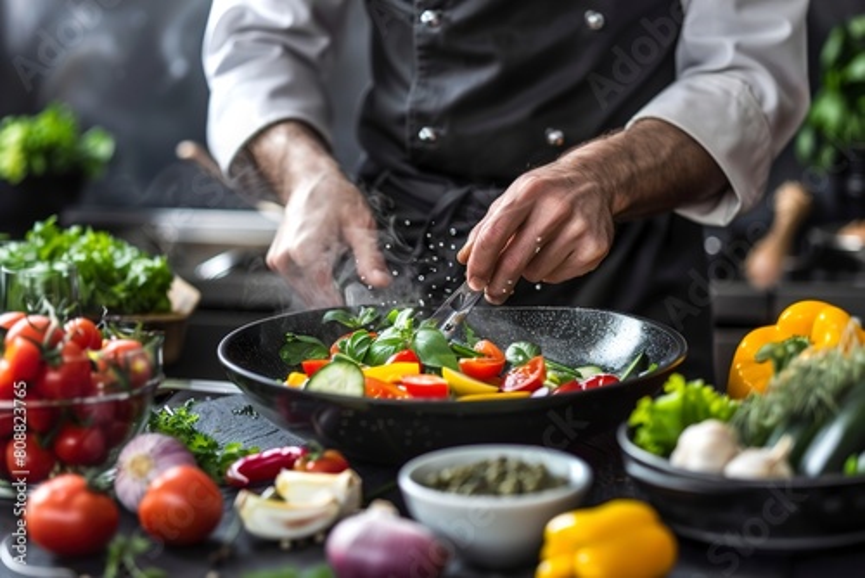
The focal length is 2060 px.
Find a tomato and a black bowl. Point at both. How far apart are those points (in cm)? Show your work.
Tomato: at (71, 516), depth ≈ 124.1 cm
Black bowl: at (457, 417), depth ≈ 132.9 cm
Offset across the image ≈ 24.0 cm
Depth offset = 132.9 − 124.1 = 8.8 cm
Total distance = √(offset across the image² + depth offset²) = √(24.0² + 8.8²) = 25.6 cm
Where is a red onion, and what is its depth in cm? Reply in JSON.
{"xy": [146, 464], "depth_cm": 131.3}
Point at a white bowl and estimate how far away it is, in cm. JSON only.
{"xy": [492, 513], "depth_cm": 119.0}
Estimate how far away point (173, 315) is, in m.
1.891
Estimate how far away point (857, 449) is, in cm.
125.5
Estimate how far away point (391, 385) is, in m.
1.423
